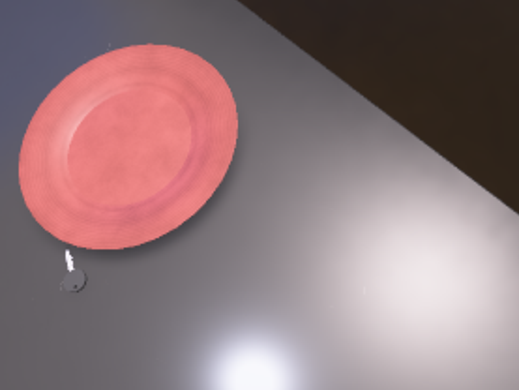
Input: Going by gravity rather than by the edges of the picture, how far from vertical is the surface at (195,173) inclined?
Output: 77 deg
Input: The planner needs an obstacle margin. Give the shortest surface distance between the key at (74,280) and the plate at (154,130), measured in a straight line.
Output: 0.013 m
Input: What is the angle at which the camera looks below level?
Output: 62 deg
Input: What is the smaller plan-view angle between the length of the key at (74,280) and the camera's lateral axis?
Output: 52 deg
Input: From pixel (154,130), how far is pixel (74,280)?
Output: 0.180 m
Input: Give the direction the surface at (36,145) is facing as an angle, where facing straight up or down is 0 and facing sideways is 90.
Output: 9 deg
